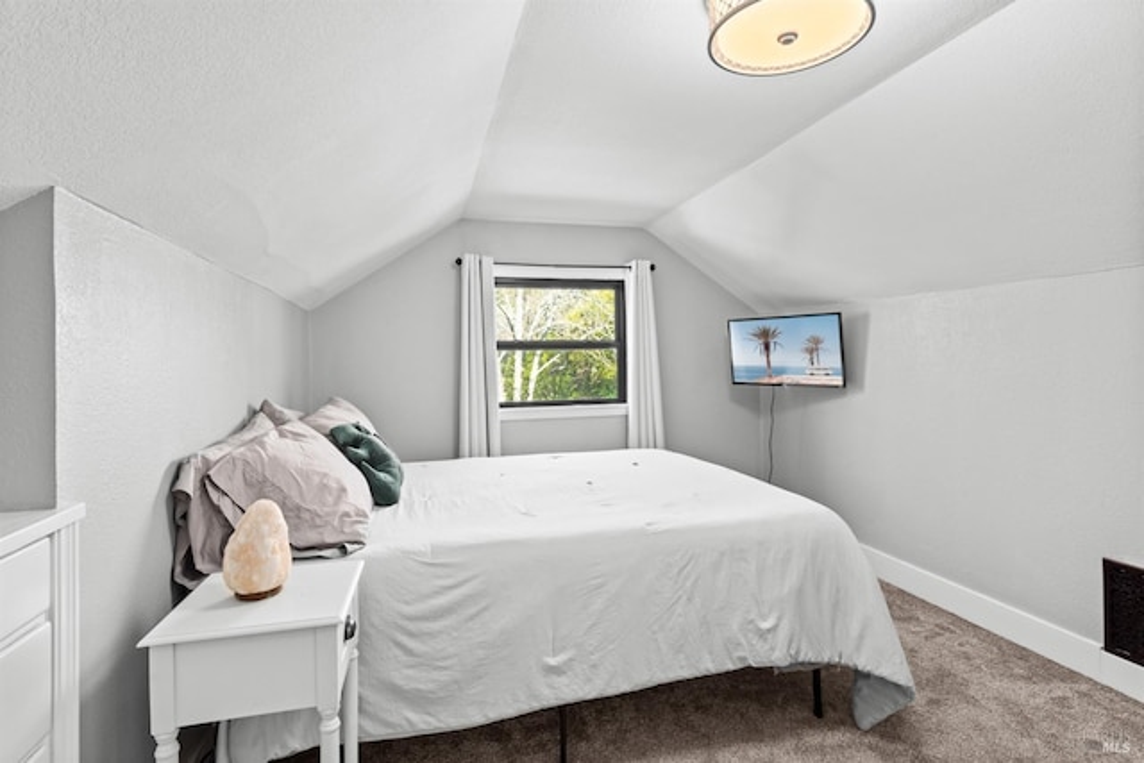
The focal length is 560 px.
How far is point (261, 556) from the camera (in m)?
1.260
